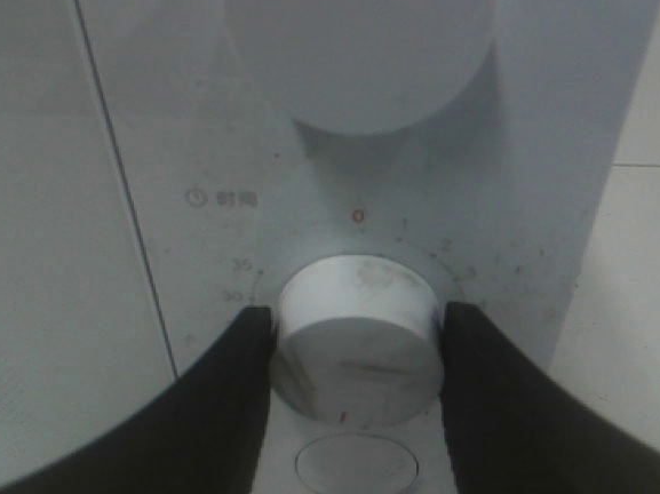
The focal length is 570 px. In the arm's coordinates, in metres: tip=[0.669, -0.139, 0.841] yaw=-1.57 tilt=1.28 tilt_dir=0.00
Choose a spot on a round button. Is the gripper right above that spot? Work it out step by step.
Round button: pixel (357, 470)
Spot straight below the gripper: (355, 344)
Error right in the picture ≈ 0.003 m
Error up in the picture ≈ 0.007 m, after correcting for the viewing angle (in raw pixels, the point is below the landing spot)
Picture right, in the arm's axes = (cos(yaw), sin(yaw)) = (cos(-1.57), sin(-1.57)) = (0.001, -1.000)
Picture up, in the arm's axes = (-sin(yaw), cos(yaw)) = (1.000, 0.001)
Move = error right * picture right + error up * picture up = 0.003 * (0.001, -1.000) + 0.007 * (1.000, 0.001) = (0.007, -0.003) m
Goal = tip + move = (0.669, -0.139) + (0.007, -0.003) = (0.676, -0.142) m
Length of the move = sqrt(0.007^2 + (-0.003)^2) = 0.008 m
Lined up (within 0.02 m)? 0.008 < 0.02, so yes
